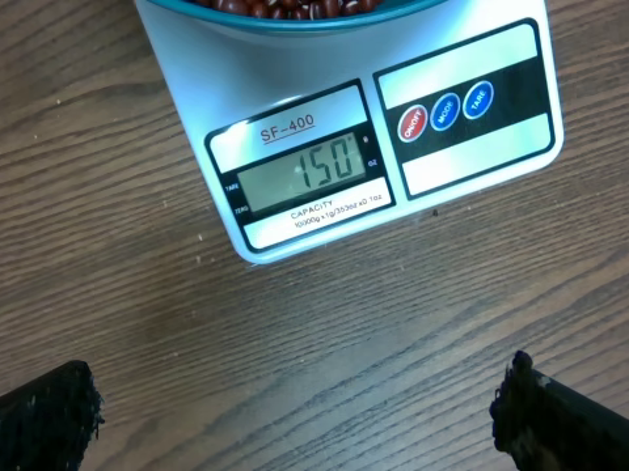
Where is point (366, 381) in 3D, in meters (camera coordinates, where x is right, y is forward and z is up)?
(0.027, 0.220, -0.076)

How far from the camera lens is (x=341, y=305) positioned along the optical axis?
212 millimetres

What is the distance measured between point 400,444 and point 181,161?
0.185 metres

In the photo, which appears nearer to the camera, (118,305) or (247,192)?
(247,192)

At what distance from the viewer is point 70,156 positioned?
0.193 metres

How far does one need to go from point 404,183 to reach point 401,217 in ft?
0.076

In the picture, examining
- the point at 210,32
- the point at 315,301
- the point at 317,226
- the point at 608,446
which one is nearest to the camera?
the point at 608,446

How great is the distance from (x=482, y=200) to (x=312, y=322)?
10.2 centimetres

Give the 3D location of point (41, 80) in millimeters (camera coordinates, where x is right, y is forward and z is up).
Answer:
(-123, 187, 70)

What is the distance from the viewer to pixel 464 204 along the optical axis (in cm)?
20.5

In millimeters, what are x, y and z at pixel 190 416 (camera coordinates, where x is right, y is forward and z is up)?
(-65, 220, -95)

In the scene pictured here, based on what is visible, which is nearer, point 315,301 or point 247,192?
point 247,192

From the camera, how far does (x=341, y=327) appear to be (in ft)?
0.703

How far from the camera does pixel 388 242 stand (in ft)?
0.680

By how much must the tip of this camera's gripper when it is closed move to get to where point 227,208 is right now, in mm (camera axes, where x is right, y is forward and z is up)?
(-35, 89, 46)

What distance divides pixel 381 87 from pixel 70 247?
162mm

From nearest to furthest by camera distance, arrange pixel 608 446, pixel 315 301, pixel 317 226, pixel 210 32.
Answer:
1. pixel 608 446
2. pixel 210 32
3. pixel 317 226
4. pixel 315 301

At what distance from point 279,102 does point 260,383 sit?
13.9 cm

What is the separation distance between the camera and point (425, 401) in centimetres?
22.4

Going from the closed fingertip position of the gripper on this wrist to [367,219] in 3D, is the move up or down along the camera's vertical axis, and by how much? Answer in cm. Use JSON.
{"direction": "up", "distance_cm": 4.1}

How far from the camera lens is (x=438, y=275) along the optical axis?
211 mm

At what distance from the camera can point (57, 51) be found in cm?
18.5

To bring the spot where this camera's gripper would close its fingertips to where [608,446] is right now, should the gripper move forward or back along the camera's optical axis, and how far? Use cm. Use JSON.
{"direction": "back", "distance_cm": 2.9}

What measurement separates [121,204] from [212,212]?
4.3cm

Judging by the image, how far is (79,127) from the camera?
0.628ft

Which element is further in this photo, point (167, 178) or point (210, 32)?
point (167, 178)

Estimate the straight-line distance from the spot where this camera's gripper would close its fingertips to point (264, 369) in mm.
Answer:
129
